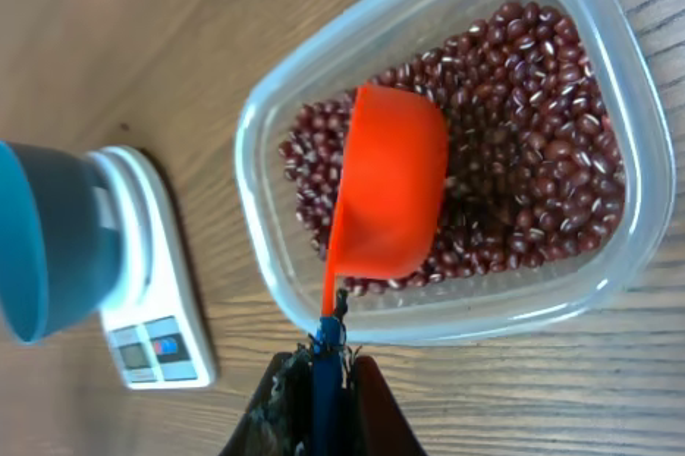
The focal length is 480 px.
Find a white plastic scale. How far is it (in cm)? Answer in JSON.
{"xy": [153, 323], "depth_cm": 40.5}
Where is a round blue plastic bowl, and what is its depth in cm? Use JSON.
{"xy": [52, 245], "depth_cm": 33.2}
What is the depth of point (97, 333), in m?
0.548
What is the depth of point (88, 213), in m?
0.362
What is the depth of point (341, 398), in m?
0.077
